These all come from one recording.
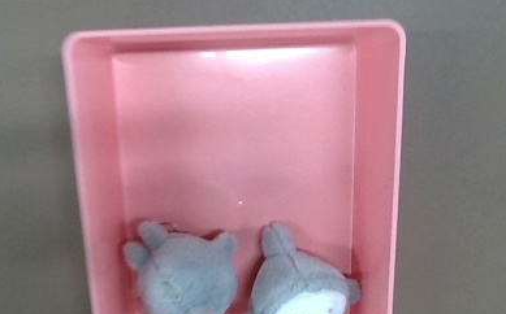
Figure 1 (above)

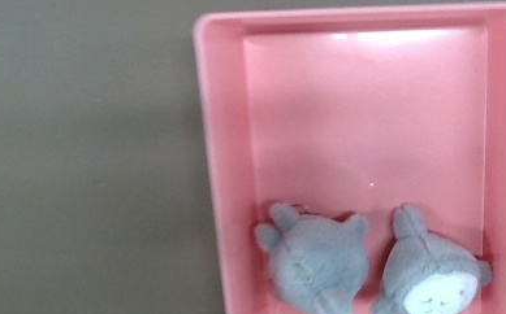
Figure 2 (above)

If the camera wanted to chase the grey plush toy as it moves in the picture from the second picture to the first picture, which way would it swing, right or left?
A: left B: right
A
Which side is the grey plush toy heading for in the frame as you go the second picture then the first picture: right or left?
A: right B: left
B
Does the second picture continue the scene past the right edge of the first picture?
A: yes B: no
B
